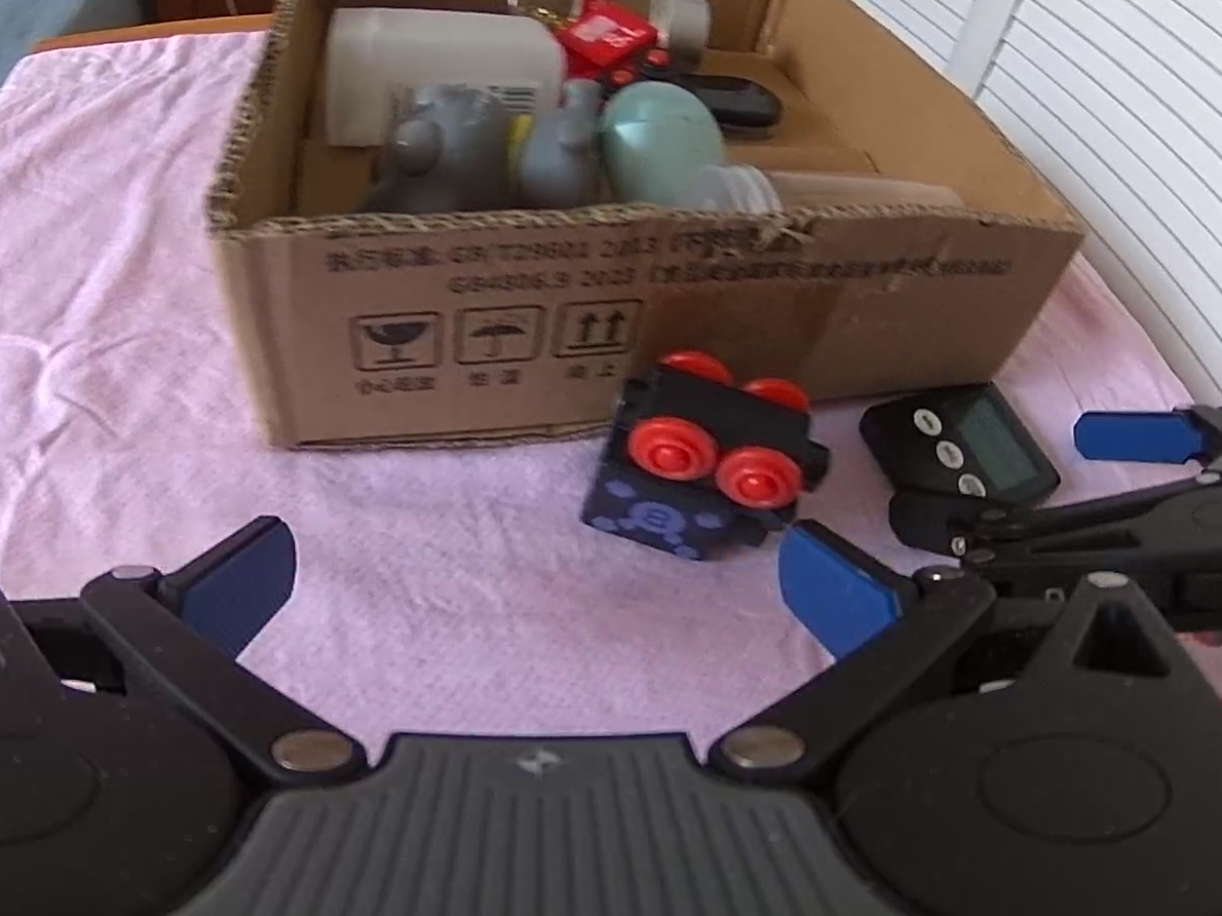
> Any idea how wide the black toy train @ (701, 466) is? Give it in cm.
approx. 4.7 centimeters
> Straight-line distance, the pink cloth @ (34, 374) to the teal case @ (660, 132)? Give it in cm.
approx. 21.3 centimeters
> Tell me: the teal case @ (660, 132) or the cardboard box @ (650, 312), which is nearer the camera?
the cardboard box
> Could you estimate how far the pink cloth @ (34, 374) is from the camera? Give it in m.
approx. 0.205 meters
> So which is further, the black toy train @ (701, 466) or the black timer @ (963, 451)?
the black timer
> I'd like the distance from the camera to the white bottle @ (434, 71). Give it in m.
approx. 0.245 meters
